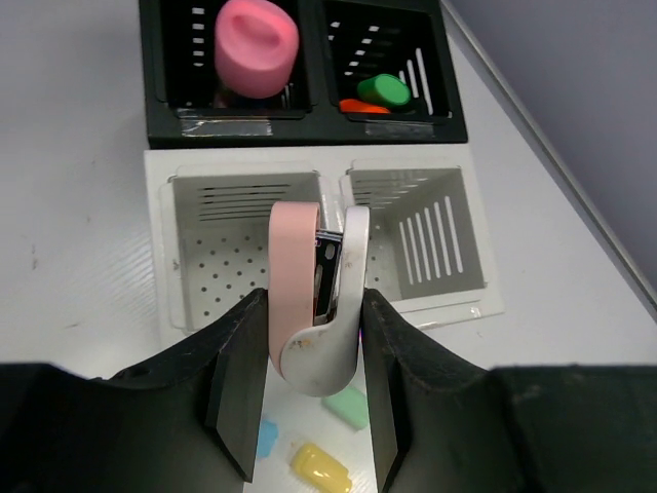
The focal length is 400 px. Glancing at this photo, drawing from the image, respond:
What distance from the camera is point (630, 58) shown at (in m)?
0.38

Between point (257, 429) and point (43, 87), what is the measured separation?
1.065ft

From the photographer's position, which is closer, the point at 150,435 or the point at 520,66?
the point at 150,435

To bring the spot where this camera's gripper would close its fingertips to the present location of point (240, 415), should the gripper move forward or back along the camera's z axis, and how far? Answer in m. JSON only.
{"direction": "back", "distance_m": 0.053}

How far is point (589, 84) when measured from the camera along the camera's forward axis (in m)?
0.42

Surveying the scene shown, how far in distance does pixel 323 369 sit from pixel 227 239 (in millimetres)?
187

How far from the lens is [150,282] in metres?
0.30

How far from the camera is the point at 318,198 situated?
0.707 ft

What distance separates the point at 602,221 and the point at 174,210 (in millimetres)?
489

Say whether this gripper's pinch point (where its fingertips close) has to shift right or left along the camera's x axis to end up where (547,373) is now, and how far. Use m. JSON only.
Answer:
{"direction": "right", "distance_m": 0.024}

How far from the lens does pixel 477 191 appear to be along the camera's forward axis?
245 millimetres

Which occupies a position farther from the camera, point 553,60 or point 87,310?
point 553,60

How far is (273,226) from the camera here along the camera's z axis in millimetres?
129

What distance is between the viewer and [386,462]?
74mm

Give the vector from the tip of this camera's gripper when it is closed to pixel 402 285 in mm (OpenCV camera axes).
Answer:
(64, 10, 178)

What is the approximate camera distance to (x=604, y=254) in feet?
1.46

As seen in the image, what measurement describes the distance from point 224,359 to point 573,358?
425mm

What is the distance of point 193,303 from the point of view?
11.35 inches

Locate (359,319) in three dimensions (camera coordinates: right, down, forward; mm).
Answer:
(10, 23, 137)

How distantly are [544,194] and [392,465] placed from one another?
438 millimetres

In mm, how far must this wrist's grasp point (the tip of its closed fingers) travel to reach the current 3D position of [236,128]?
109

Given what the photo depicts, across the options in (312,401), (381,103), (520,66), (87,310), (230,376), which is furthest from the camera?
(520,66)

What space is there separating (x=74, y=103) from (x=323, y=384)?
0.31m

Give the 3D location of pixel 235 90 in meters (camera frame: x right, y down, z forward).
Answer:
(-0.053, -0.089, 0.221)

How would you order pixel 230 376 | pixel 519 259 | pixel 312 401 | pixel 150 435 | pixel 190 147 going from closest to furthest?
pixel 150 435 < pixel 230 376 < pixel 190 147 < pixel 312 401 < pixel 519 259

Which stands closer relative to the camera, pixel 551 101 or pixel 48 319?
pixel 48 319

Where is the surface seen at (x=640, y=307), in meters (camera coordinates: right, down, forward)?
(0.347, 0.062, 0.447)
